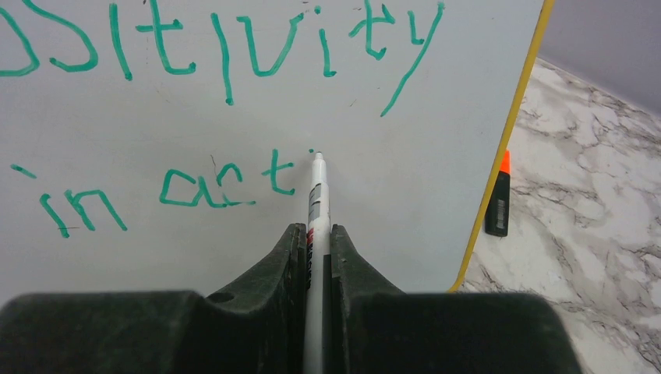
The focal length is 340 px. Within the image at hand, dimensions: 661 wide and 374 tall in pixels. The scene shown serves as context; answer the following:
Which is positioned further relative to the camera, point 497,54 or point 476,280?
point 476,280

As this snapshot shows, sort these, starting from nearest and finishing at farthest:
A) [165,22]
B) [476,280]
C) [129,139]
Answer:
[165,22] < [129,139] < [476,280]

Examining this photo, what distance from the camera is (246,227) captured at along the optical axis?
0.219 metres

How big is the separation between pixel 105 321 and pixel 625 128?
2.057ft

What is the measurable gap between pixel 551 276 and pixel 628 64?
34.2cm

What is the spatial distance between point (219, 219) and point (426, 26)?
6.48 inches

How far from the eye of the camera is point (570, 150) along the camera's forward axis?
1.431ft

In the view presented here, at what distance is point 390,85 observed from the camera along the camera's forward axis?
19.1 cm

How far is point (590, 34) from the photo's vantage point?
0.458 m

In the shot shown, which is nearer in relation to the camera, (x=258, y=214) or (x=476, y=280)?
(x=258, y=214)

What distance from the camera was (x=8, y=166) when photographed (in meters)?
0.172

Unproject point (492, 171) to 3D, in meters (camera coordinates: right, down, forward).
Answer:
(0.112, -0.013, 0.237)

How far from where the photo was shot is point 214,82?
17.2 centimetres

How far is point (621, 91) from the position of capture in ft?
1.645

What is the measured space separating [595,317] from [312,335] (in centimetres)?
38.8

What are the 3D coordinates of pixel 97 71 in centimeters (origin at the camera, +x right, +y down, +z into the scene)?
(-11.2, -5.6, 15.9)

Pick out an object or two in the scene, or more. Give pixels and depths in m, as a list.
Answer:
- white marker (316, 202): 0.155 m
- orange-capped marker (500, 199): 0.371 m

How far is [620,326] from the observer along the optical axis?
1.159ft
